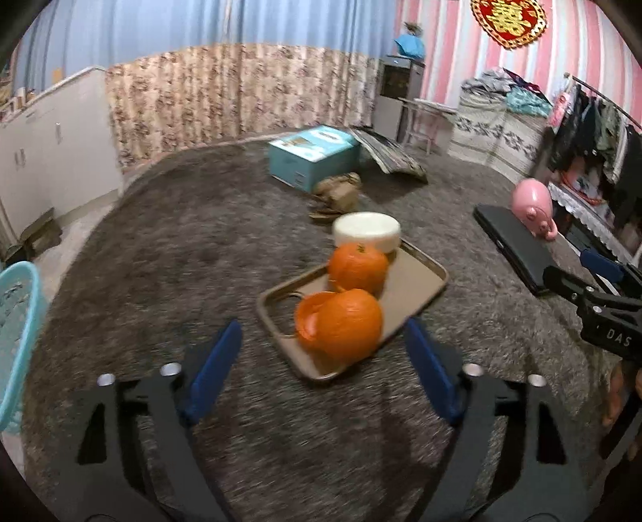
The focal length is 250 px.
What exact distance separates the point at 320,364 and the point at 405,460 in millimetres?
78

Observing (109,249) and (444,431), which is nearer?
(444,431)

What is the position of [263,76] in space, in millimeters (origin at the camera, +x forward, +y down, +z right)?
(1782, -1628, -521)

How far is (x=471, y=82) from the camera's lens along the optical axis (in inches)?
53.49

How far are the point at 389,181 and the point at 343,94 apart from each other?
2593 millimetres

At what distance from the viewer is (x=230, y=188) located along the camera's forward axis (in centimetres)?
27.6

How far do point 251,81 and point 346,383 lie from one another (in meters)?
2.388

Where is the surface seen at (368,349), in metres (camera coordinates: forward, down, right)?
(0.128, 0.051, 0.026)

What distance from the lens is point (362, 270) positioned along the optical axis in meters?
0.165

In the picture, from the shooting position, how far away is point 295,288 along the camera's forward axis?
0.180m

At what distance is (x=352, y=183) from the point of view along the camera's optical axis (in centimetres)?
23.2

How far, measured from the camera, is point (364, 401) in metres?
0.122

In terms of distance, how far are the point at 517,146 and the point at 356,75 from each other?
1.811 meters

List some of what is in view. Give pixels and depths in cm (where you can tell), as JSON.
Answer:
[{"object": "basket", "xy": [16, 321]}, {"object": "tray", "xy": [417, 280], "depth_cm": 19.7}, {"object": "carpet", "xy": [193, 248], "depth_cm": 19.9}, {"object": "round lidded tub", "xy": [367, 230], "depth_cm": 20.2}, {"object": "box", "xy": [313, 154], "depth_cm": 26.4}]

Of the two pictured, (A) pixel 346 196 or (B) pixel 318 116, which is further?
(B) pixel 318 116

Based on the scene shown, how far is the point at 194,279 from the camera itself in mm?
175

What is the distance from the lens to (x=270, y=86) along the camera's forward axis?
1887mm

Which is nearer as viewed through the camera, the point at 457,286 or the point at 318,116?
the point at 457,286
